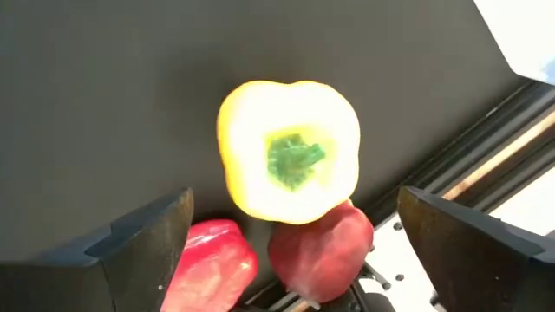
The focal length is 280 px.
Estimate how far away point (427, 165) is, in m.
0.243
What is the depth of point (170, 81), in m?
0.183
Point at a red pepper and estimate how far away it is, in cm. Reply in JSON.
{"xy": [208, 269], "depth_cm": 18.5}
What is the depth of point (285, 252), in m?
0.202
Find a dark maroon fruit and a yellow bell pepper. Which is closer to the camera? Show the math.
Dark maroon fruit: at (320, 251), depth ~ 18.7 cm
Yellow bell pepper: at (290, 162), depth ~ 13.3 cm
Compare the depths: 13.3 < 18.7
Closer: yellow bell pepper
